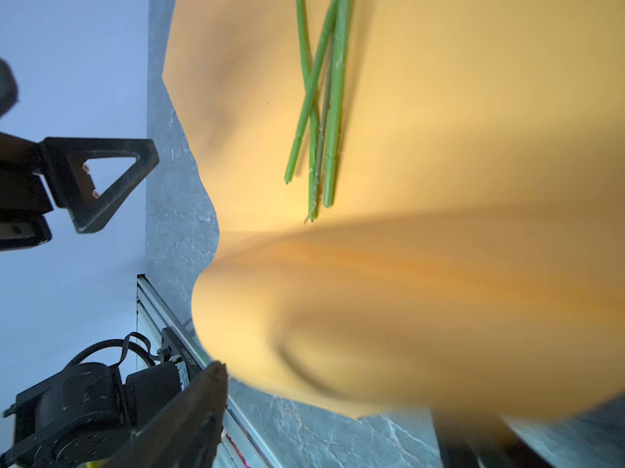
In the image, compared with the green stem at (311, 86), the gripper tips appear lower.
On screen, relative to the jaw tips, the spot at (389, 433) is lower.
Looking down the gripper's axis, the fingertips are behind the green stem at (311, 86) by 13.0 centimeters.
